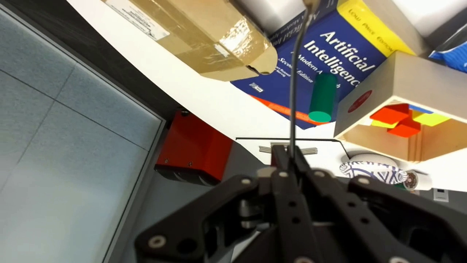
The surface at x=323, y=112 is 4.0 in above the table.
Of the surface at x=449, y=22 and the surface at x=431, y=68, the surface at x=431, y=68 is higher.
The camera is 11.2 in above the table.
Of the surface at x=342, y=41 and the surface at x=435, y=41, the surface at x=342, y=41 is higher.
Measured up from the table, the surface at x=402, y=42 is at 1.6 in.
